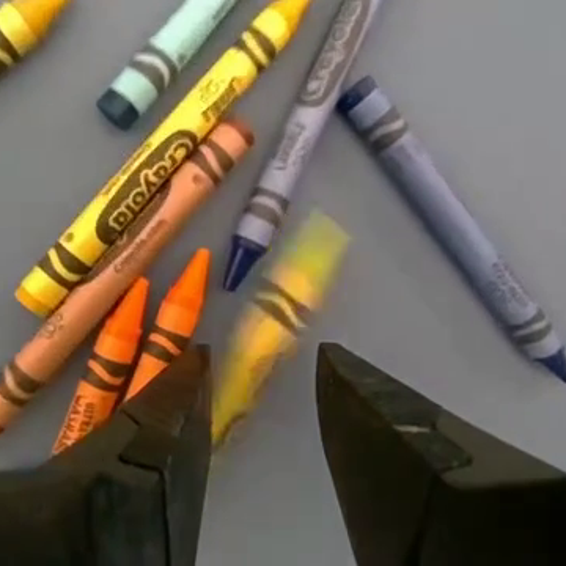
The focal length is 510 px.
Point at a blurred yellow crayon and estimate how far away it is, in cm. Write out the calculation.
Pixel: (272, 315)
Edge pixels: (243, 313), (296, 346)
Span in pixels = √((296 - 243)² + (346 - 313)²) = 62 px
Real span ≈ 1.5 cm
Depth = focal length × real span / span in pixels = 510 × 1.5 / 62 = 12.3 cm
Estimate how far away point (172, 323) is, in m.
0.107
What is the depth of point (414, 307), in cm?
12.2
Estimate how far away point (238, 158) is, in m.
0.108
